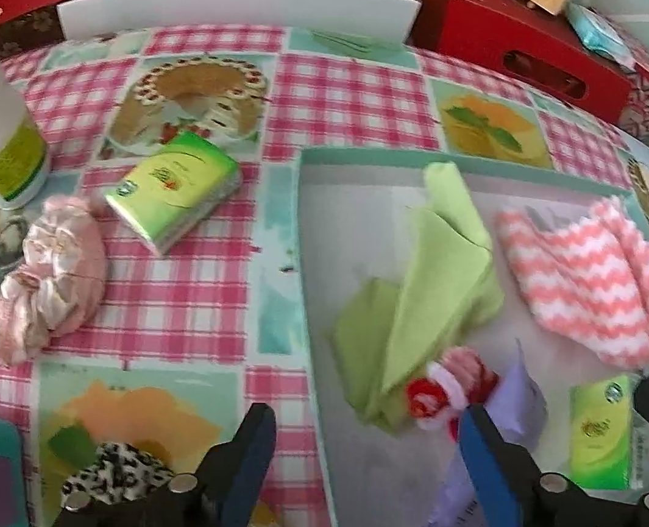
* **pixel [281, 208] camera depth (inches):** 8.3
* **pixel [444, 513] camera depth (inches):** 4.5
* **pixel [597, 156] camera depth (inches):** 11.9
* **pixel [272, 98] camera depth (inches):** 9.9
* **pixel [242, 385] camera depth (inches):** 6.5
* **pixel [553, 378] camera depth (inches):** 7.3
